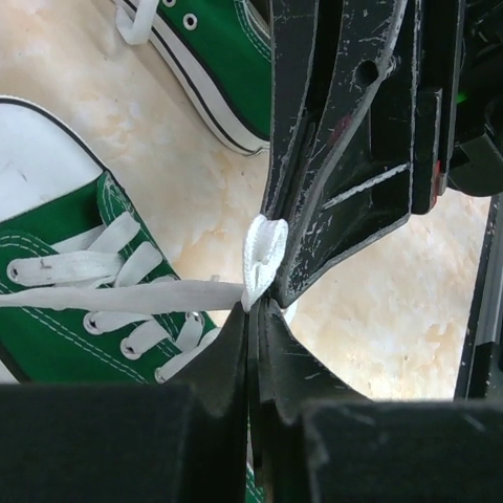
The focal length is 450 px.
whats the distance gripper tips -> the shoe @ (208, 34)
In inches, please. 7.7 in
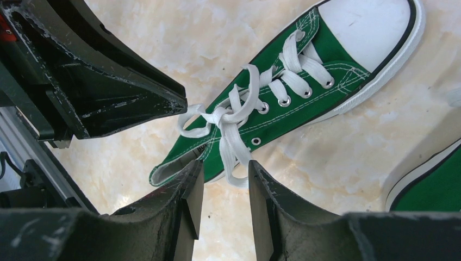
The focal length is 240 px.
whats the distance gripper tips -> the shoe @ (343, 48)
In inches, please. 4.8 in
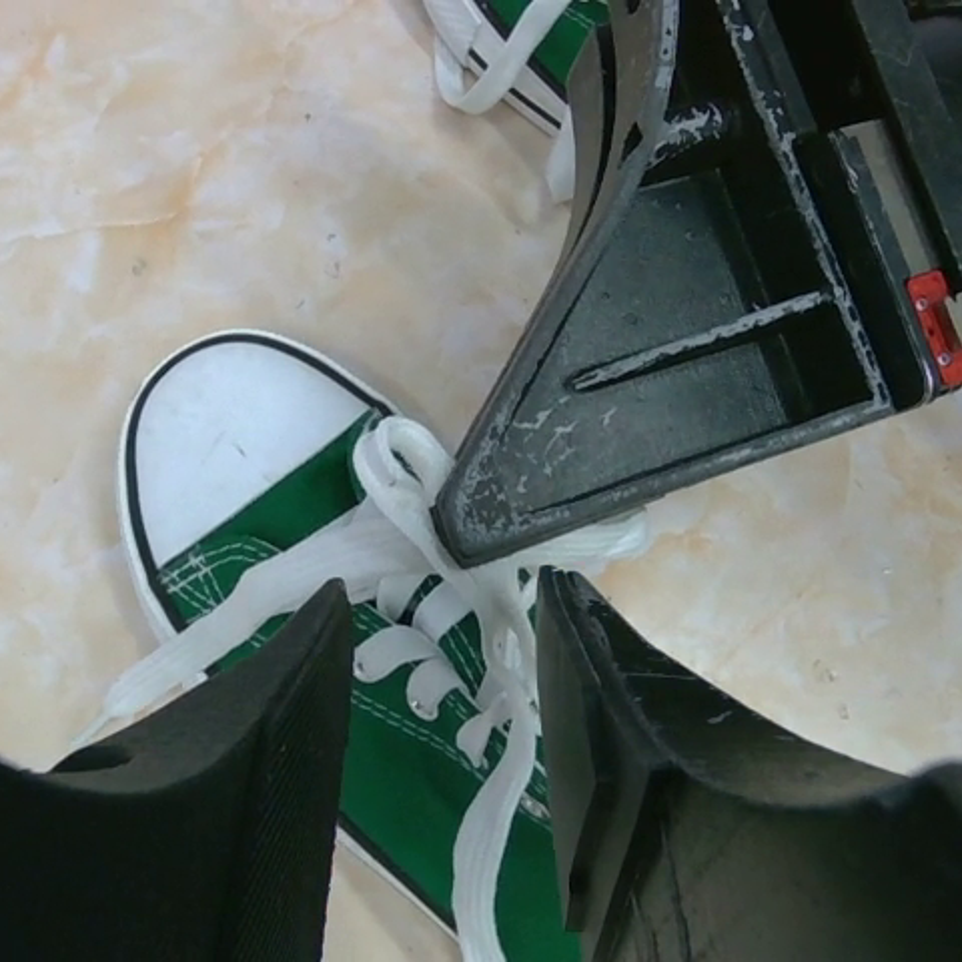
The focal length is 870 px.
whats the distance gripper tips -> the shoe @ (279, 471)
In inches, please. 3.6 in
